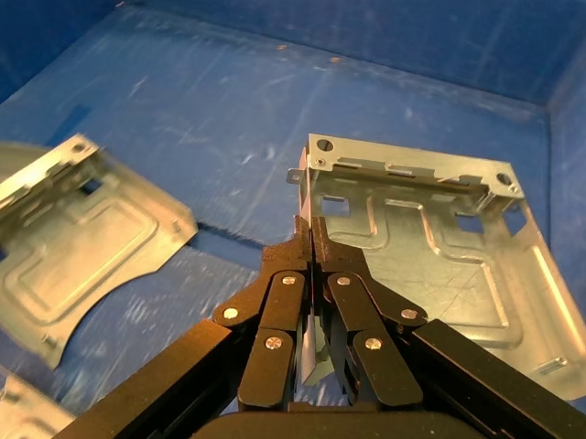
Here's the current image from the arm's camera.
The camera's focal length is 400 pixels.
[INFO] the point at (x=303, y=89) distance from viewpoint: 357 mm
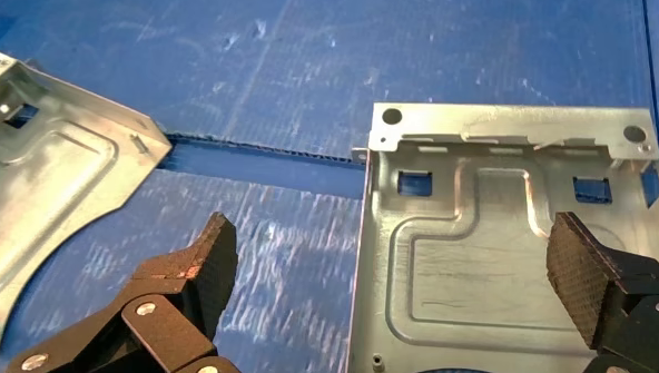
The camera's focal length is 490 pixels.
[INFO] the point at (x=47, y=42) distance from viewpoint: 295 mm
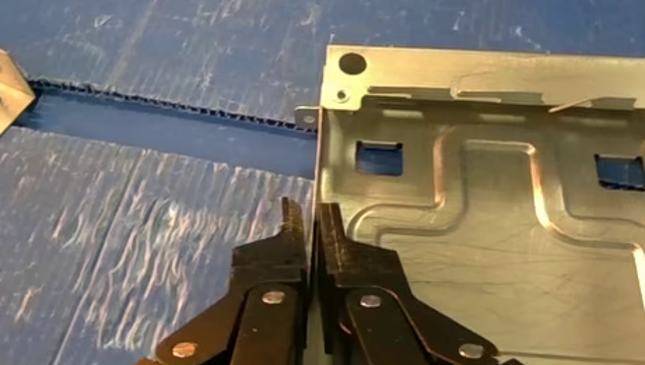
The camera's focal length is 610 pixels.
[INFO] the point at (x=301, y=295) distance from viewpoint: 122 mm
